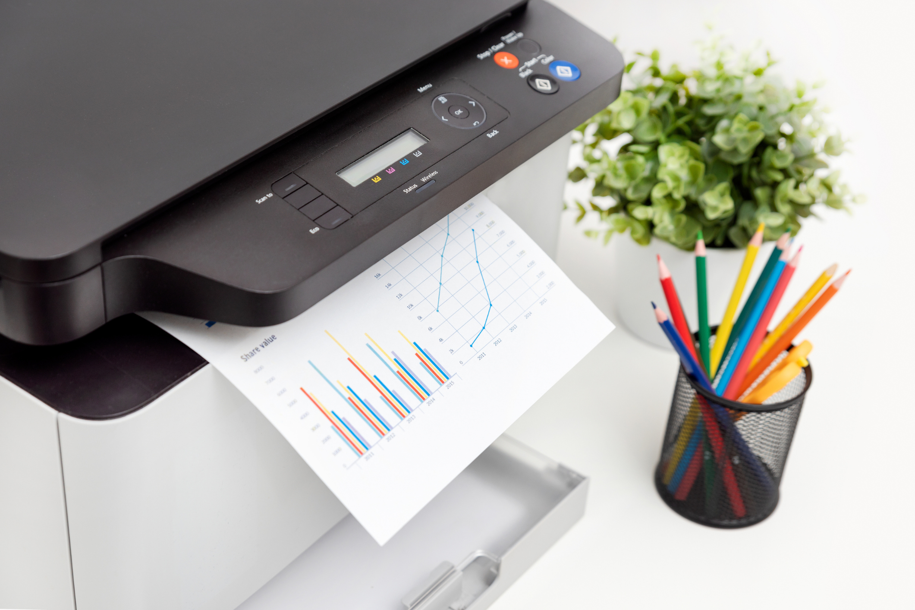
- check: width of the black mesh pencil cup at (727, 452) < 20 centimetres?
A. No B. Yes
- B.
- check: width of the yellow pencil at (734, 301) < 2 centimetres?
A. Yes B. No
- A.
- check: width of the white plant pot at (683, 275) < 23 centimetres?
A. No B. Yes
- B.
